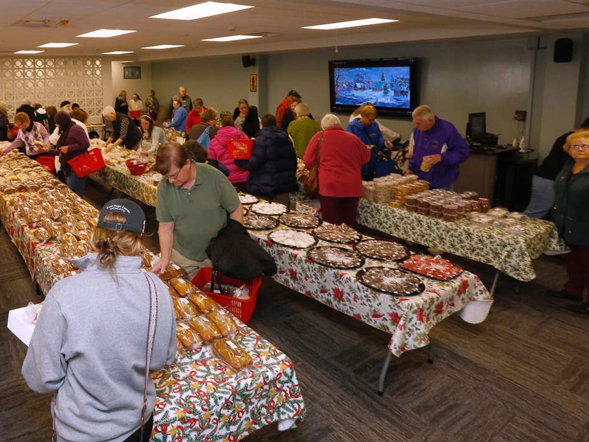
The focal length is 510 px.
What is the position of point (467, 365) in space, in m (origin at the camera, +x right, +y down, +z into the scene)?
(1.13, 0.94, 3.33)

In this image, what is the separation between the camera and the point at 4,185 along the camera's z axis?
16.7 ft

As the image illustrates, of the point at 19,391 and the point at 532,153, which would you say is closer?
the point at 19,391

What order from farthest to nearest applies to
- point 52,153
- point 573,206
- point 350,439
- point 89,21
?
point 52,153 → point 89,21 → point 573,206 → point 350,439

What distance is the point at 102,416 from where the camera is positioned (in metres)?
1.60

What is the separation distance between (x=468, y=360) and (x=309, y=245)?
130 centimetres

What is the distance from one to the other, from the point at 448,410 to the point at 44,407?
2245 millimetres

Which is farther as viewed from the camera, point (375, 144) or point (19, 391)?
point (375, 144)

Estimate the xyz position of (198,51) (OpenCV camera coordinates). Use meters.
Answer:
(-2.13, -3.76, 11.39)

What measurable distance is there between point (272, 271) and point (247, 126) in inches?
260

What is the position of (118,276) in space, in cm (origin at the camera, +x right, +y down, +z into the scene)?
(-54, 17, 157)

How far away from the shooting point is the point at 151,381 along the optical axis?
68.3 inches

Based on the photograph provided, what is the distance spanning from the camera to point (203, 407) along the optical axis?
196cm

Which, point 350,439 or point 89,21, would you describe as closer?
point 350,439

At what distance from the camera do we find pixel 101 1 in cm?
417

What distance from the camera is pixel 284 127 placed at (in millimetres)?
8158

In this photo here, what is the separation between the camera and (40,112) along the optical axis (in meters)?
9.92

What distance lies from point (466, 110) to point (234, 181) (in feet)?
14.6

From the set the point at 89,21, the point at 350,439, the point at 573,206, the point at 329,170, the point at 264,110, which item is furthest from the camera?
the point at 264,110

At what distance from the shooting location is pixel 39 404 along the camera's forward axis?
2.87 meters

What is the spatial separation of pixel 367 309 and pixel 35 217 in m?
2.80

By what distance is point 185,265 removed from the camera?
3.35 meters

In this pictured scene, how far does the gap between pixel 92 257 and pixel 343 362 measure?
2134 mm
